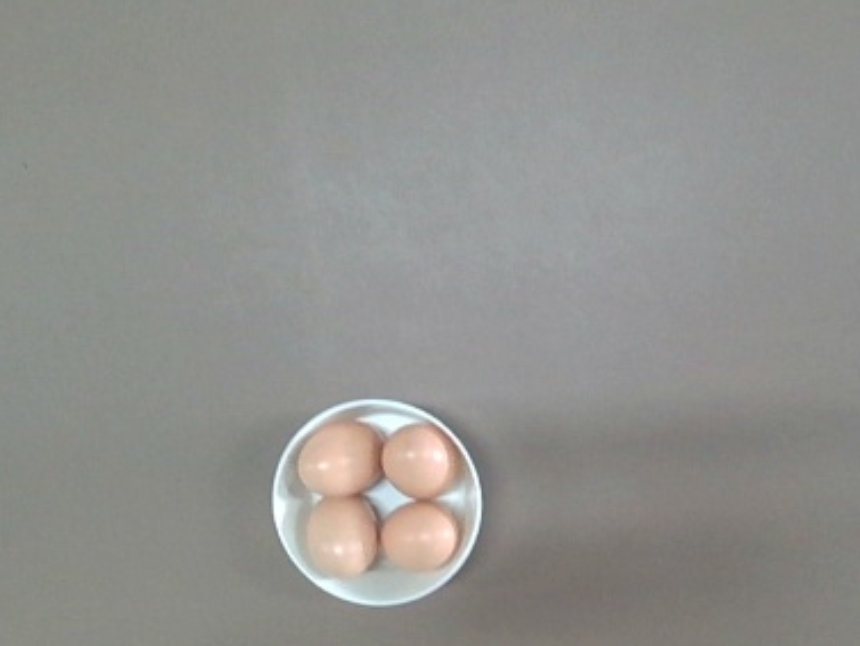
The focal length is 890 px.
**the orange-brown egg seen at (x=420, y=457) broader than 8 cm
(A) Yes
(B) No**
(B) No

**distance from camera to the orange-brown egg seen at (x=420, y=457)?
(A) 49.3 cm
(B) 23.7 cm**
(A) 49.3 cm

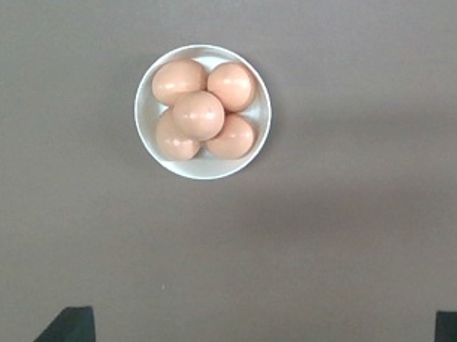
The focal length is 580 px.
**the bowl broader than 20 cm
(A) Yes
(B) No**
(B) No

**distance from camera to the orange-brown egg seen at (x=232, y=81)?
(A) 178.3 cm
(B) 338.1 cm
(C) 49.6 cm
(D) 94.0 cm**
(C) 49.6 cm

